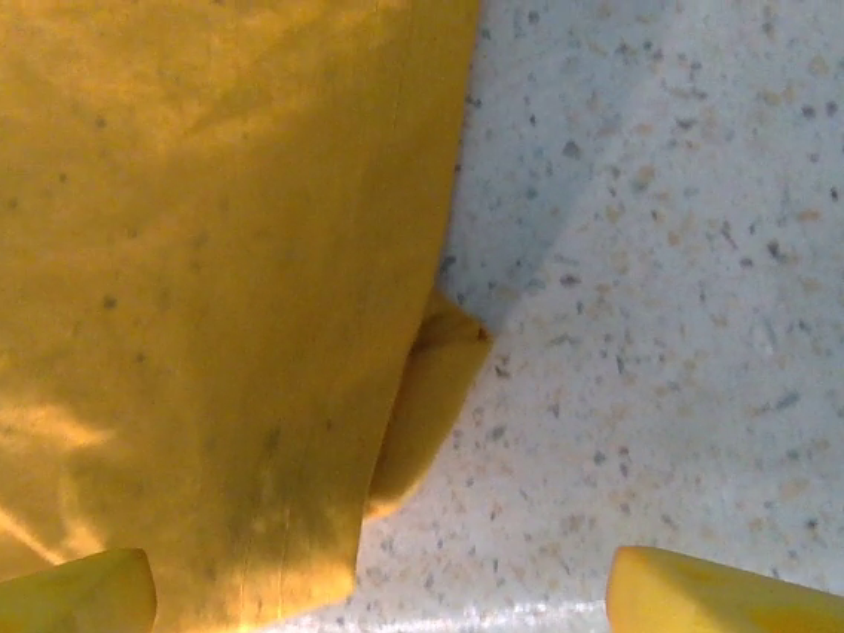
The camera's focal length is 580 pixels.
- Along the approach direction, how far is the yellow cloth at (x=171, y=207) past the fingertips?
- about 68 mm
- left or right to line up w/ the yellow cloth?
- left
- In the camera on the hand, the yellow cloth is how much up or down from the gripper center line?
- 45 mm up
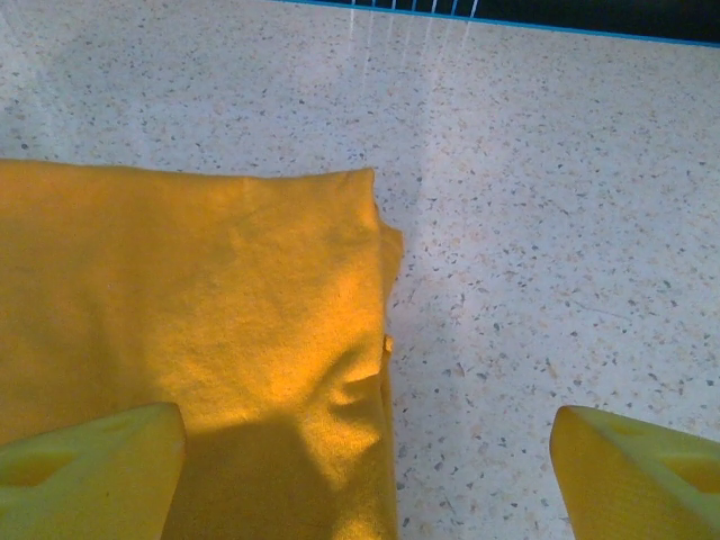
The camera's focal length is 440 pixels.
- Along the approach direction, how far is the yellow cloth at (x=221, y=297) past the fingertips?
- about 91 mm
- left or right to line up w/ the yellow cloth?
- left
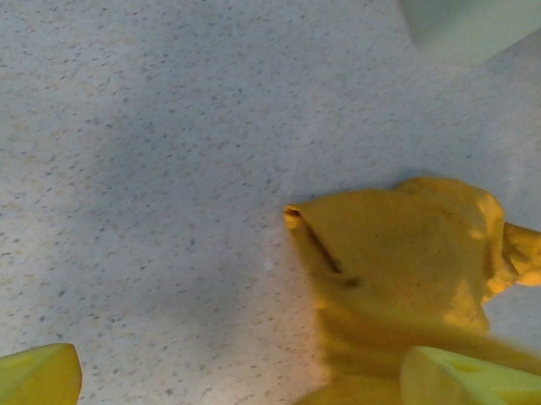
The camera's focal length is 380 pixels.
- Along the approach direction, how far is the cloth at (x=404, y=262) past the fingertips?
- about 197 mm
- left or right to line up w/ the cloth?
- right
